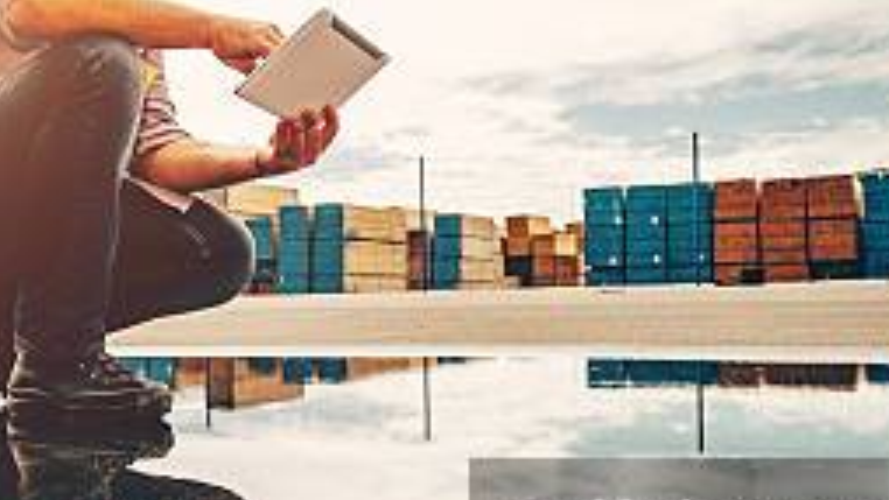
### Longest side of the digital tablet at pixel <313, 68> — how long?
Somewhere around 0.22 m.

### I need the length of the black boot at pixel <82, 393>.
My estimate is 0.29 m.

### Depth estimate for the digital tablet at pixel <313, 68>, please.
I'd say 2.00 m.

